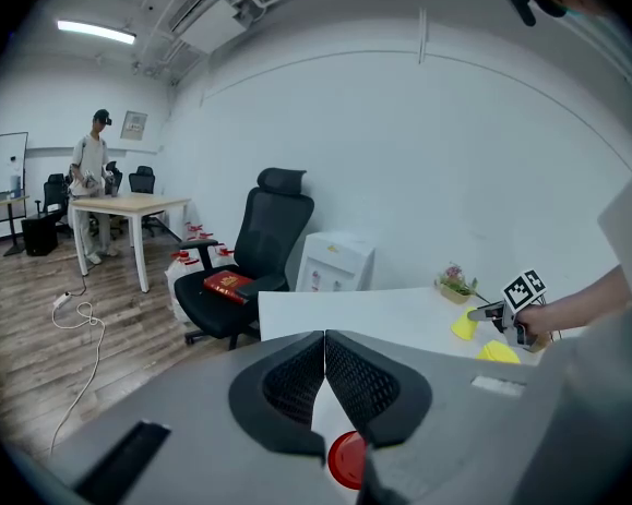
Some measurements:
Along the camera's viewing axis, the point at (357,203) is 36.4 inches out.
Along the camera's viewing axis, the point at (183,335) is 37.1 inches out.
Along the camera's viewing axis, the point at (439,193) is 27.7 inches out.
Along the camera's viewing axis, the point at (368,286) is 38.7 inches out.
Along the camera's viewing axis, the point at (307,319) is 13.8 inches out.
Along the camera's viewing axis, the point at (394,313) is 16.8 inches out.
